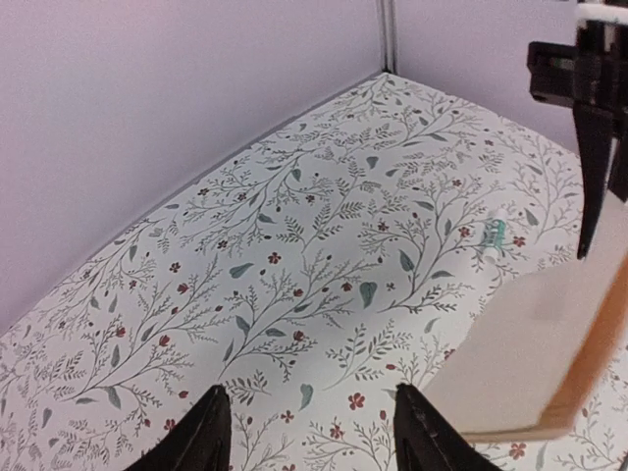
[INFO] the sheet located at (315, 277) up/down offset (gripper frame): Down 13 cm.
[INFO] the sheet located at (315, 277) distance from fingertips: 29 cm.
